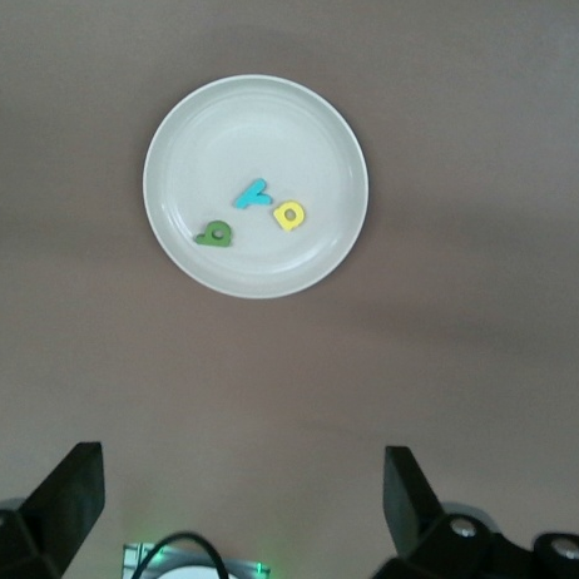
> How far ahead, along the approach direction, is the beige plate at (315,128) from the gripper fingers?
27.2 centimeters from the fingertips.
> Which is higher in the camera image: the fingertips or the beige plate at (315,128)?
The beige plate at (315,128) is higher in the camera image.
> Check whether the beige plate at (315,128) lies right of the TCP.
Yes.
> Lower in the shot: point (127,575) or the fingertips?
Point (127,575) is lower in the shot.
